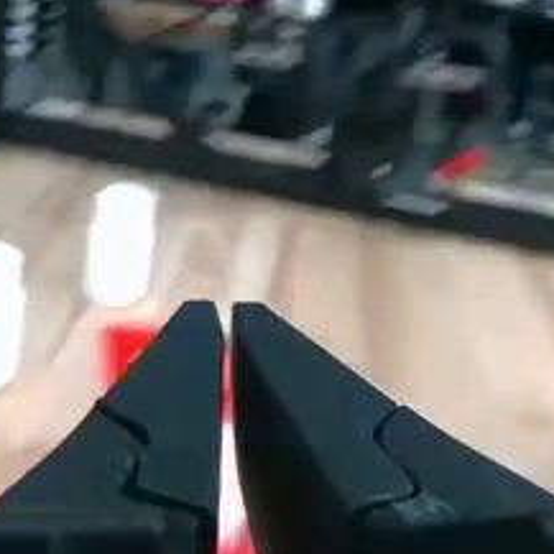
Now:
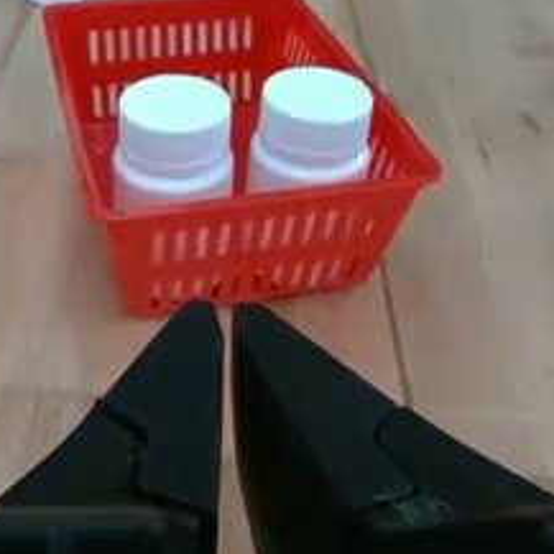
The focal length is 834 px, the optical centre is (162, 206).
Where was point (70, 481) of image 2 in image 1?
on the gripper
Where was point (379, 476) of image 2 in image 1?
on the gripper
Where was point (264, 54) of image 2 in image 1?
hidden
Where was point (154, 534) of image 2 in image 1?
on the gripper
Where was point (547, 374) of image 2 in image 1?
out of view
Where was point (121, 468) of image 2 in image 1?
on the gripper
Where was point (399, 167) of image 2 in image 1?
hidden
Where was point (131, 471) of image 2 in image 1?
on the gripper
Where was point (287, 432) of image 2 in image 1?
on the gripper
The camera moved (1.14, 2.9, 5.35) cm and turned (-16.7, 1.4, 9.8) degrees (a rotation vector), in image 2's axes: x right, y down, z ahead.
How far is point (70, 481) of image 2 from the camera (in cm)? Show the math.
Match in image 1: it moves with the camera, so can't triangulate
Estimated depth: about 6.1 cm
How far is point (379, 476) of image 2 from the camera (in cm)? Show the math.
Match in image 1: it moves with the camera, so can't triangulate
Estimated depth: about 6.3 cm
